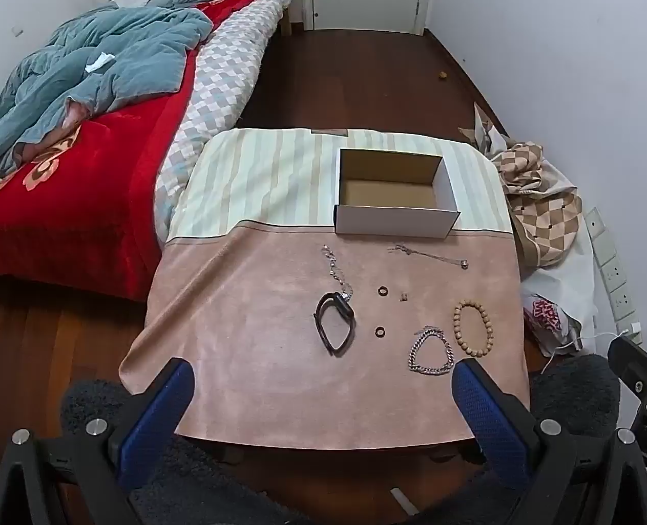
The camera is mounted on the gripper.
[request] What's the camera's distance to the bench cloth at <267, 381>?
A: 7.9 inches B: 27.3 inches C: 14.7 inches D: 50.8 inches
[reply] C
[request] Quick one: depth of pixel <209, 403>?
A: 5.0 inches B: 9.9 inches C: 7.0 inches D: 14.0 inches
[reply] D
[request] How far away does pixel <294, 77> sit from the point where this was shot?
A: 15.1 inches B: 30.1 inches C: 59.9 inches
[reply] C
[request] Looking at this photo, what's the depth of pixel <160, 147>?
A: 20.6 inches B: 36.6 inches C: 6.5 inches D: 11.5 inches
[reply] A
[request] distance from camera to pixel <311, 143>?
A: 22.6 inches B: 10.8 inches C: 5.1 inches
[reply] A
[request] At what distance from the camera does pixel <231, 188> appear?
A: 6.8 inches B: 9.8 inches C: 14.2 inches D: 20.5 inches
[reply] D
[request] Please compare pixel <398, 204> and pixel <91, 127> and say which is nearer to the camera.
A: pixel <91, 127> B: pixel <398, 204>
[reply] B
